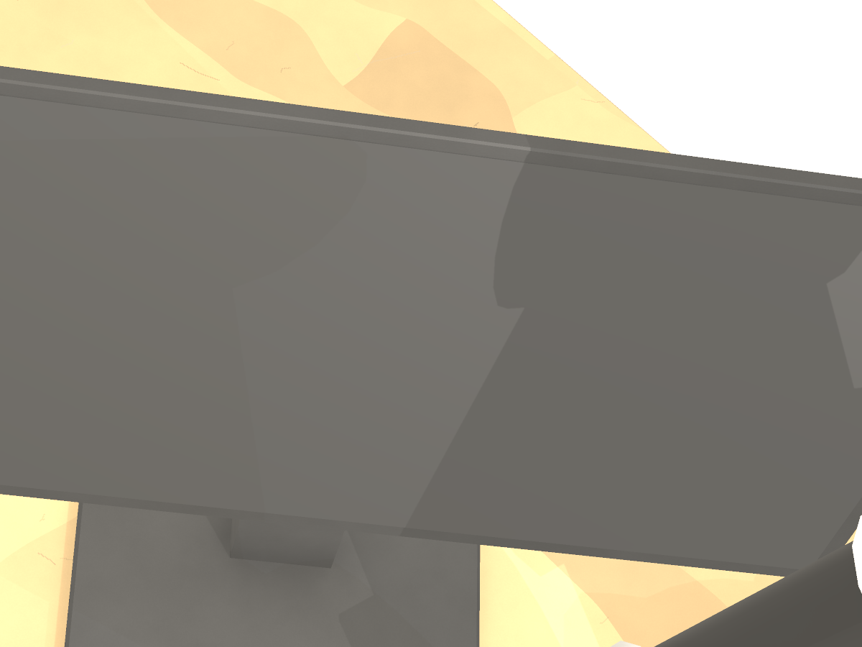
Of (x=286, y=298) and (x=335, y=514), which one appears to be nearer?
(x=286, y=298)

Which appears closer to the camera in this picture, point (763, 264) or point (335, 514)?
point (763, 264)

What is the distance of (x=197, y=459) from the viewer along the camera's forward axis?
1.290 metres

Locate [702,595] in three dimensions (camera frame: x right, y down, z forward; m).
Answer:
(0.151, 0.151, 1.458)

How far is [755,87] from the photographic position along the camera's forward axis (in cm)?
267.9

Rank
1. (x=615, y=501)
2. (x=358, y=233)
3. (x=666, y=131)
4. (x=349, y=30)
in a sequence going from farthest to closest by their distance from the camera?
1. (x=666, y=131)
2. (x=349, y=30)
3. (x=615, y=501)
4. (x=358, y=233)

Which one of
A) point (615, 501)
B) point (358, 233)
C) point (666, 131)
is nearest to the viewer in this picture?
point (358, 233)

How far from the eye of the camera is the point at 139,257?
1138 millimetres

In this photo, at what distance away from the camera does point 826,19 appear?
2746 millimetres

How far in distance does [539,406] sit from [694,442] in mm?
83

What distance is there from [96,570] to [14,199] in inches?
13.21

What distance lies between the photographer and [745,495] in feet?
4.308

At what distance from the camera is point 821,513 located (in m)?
1.328

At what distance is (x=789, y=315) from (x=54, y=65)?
0.569 m

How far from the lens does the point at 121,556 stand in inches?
54.75

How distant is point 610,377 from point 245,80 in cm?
44.8

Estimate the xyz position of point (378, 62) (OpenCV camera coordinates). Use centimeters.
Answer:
(-3.2, -16.0, 161.0)

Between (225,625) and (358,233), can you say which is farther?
(225,625)

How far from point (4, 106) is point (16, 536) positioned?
15.96 inches

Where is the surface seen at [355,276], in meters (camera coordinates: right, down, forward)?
(-0.033, -0.021, 1.148)

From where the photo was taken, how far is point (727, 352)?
119.7cm

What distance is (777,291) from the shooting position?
1153mm

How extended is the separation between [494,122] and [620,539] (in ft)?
1.136
